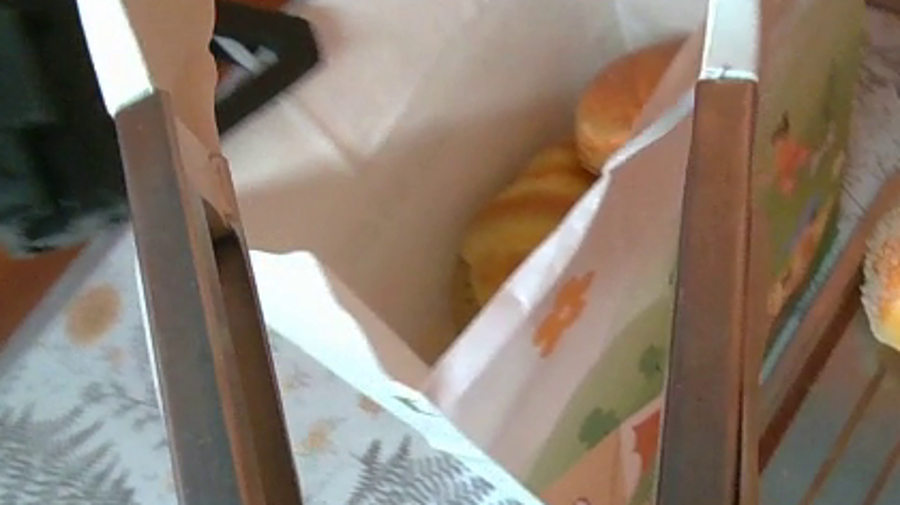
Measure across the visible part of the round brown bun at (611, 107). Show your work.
Real size ≈ 5.3 cm
Opposite edges: (581, 161), (645, 47)
Apparent size = √((645 − 581)² + (161 − 47)²) = 131 px
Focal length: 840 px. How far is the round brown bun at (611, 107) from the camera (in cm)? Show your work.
Depth = focal length × real size ÷ apparent size = 840 × 5.3 ÷ 131 = 34.0 cm
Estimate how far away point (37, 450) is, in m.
0.560
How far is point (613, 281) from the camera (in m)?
0.228
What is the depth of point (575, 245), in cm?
19.6
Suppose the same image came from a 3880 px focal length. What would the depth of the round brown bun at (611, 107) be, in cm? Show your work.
Depth = focal length × real size ÷ apparent size = 3880 × 5.3 ÷ 131 = 157.0 cm
